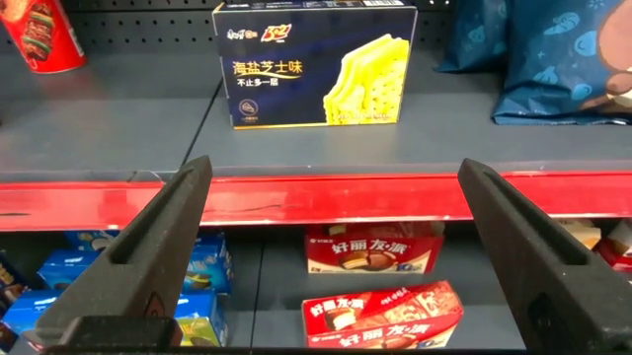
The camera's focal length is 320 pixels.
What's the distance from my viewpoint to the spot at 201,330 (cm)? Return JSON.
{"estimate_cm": 49.2}

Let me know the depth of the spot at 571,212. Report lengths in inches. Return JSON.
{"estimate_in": 11.3}

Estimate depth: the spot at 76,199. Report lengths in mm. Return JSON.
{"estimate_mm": 275}

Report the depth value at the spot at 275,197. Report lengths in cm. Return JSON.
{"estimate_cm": 27.8}

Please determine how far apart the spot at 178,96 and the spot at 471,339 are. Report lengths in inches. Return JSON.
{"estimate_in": 24.3}

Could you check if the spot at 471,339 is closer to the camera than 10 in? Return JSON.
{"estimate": false}

